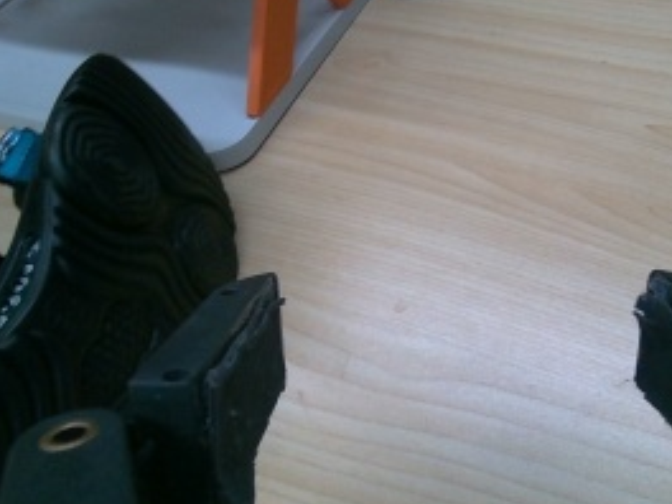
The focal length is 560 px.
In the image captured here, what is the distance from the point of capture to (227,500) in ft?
0.232

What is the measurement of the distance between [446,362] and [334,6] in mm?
238

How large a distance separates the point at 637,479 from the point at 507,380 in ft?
0.178

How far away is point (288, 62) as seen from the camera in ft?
0.986

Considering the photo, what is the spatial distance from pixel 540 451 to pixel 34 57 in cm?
36.3

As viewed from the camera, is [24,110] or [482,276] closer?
[482,276]

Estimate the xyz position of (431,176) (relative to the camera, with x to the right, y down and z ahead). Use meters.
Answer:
(0.047, -0.037, 0.267)

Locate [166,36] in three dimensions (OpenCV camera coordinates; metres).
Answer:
(-0.101, -0.131, 0.357)

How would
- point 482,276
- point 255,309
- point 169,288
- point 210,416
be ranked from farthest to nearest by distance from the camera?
point 482,276 → point 169,288 → point 255,309 → point 210,416

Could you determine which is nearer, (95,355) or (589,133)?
(95,355)

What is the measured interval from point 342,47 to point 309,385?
21.7 centimetres

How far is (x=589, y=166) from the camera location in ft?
0.832

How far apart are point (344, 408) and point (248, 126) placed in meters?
0.154

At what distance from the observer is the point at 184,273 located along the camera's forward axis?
0.708 feet

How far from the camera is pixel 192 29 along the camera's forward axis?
358 mm

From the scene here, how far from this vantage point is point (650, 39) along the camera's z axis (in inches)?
11.93

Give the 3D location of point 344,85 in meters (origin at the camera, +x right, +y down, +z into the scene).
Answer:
(0.006, -0.094, 0.318)

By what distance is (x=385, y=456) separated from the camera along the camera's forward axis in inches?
7.55

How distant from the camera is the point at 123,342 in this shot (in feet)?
0.610

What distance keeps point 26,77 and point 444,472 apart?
326 mm

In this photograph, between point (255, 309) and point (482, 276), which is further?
point (482, 276)

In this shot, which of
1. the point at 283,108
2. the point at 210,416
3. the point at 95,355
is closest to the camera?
the point at 210,416

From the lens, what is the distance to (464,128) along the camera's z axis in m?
0.283
